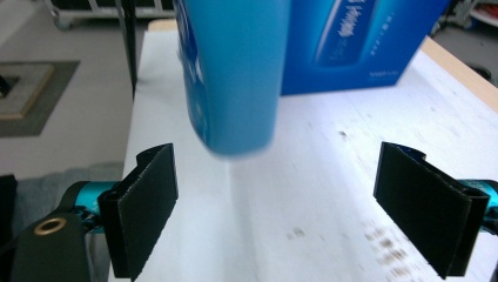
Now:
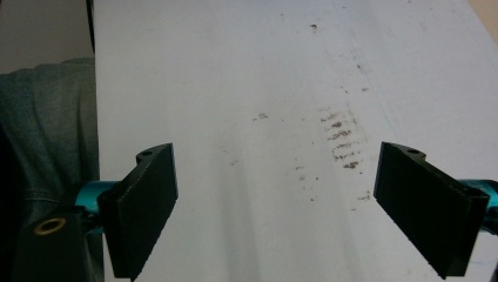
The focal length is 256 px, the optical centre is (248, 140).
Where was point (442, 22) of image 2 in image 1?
[473, 128]
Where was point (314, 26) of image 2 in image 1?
[343, 134]
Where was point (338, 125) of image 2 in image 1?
[390, 243]
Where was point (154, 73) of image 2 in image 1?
[182, 182]
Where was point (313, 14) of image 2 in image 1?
[340, 123]
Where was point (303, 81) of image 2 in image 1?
[340, 190]
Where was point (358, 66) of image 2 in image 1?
hidden
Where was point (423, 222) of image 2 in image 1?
on the gripper
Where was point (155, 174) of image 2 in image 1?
on the gripper
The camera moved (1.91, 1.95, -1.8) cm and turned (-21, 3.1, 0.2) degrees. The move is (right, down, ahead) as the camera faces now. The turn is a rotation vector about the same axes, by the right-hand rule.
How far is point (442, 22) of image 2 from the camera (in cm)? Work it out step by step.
Same point in image 1: (473, 128)
Lens distortion: small
With the camera's turn undone = (473, 128) rotated by (21, -3.1, -0.2) degrees = (468, 30)
Shift in x = 468 - 442 = 26 px
Pixels from centre = 468 - 248 = 220 px
Depth = (focal length × move right - pixels from centre × move ahead) / shift = (256 × 1.91 - 220 × (-1.8)) / 26 = (488.96 - (-396)) / 26 = 884.96 / 26 = 34.0 cm
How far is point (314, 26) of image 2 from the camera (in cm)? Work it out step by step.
Same point in image 1: (343, 134)
Lens distortion: small
With the camera's turn undone = (343, 134) rotated by (21, -3.1, -0.2) degrees = (334, 36)
Shift in x = 334 - 314 = 20 px
Pixels from centre = 334 - 248 = 86 px
Depth = (focal length × move right - pixels from centre × move ahead) / shift = (256 × 1.91 - 86 × (-1.8)) / 20 = (488.96 - (-154.8)) / 20 = 643.76 / 20 = 32.2 cm
